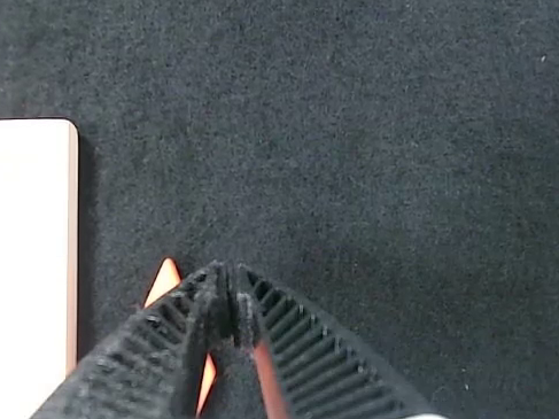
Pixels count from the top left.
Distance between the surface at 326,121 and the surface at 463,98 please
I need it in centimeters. roughly 4.5cm
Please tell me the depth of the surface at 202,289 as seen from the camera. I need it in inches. About 4.8in from the camera.
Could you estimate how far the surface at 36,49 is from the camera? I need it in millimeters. Depth: 166mm.
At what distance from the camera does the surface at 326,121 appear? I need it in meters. 0.167m.
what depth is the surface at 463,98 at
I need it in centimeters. The surface at 463,98 sits about 17.1cm away.
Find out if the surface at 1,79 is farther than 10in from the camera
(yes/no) No.
